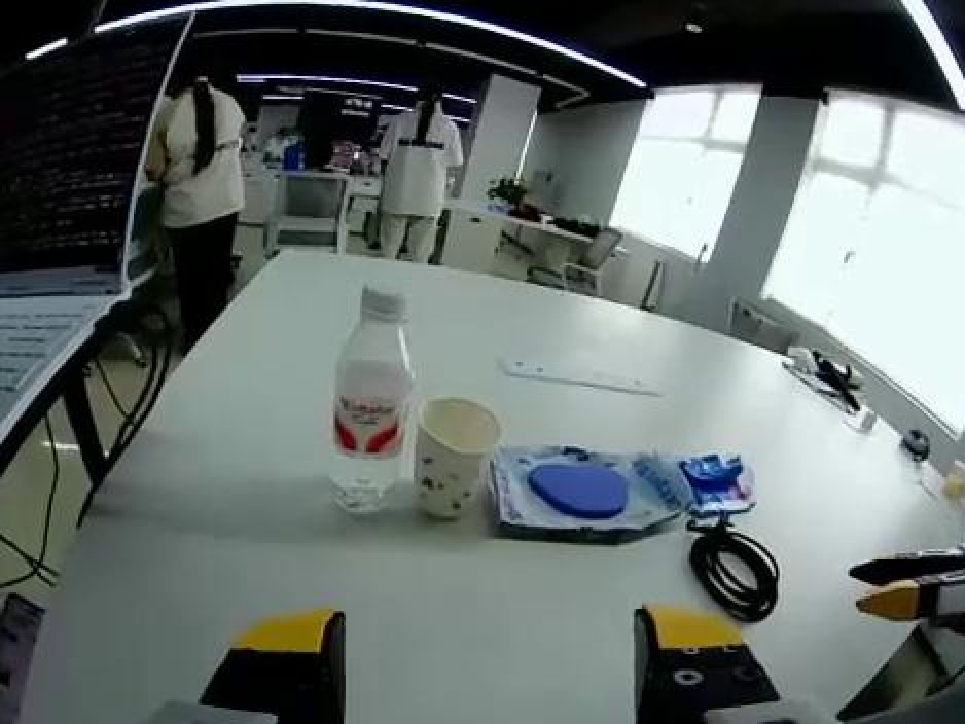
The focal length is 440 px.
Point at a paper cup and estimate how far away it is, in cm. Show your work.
Location: (457, 428)
Endpoints: (441, 518), (465, 399)
Span in the image = √((465 − 441)² + (518 − 399)²) = 121 px
True span ≈ 9.9 cm
Depth = focal length × true span / span in the image = 440 × 9.9 / 121 = 36.0 cm
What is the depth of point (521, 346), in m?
0.728
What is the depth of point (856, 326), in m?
1.909
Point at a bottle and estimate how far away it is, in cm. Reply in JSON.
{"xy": [375, 371], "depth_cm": 26.8}
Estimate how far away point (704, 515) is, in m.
0.440
